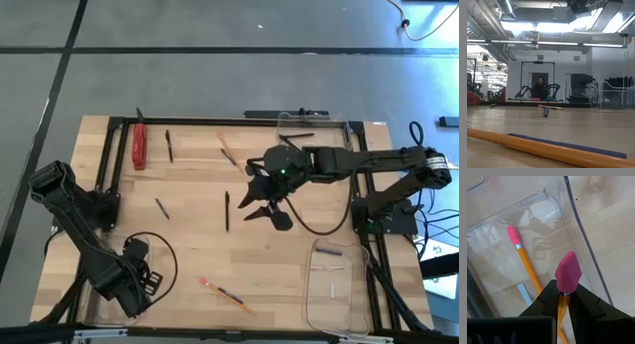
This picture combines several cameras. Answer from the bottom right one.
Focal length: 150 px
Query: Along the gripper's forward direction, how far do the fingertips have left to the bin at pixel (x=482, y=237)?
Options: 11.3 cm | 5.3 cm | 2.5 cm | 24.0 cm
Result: 11.3 cm
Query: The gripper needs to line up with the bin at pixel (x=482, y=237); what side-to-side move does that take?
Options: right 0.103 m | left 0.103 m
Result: left 0.103 m
